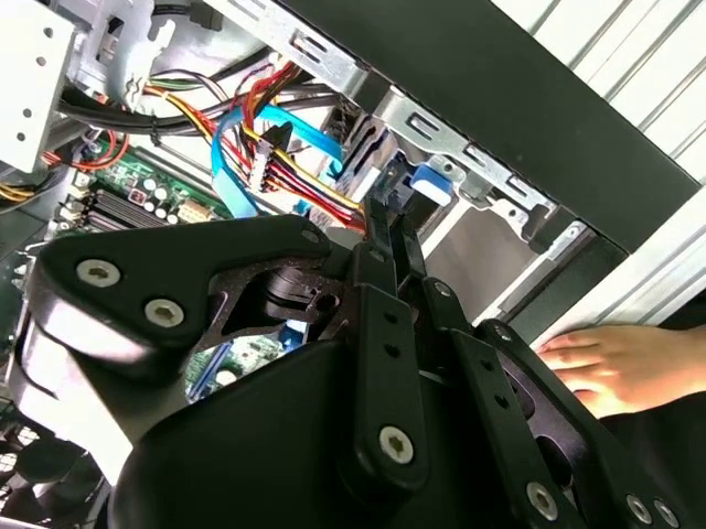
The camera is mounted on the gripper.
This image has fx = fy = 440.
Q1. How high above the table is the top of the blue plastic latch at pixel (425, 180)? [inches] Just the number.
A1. 6.3

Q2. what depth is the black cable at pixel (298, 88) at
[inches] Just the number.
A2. 9.3

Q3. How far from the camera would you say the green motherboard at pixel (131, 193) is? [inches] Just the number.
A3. 12.4

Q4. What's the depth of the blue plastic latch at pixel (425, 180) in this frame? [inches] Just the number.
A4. 6.8

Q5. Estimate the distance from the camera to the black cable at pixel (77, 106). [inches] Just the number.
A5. 8.7

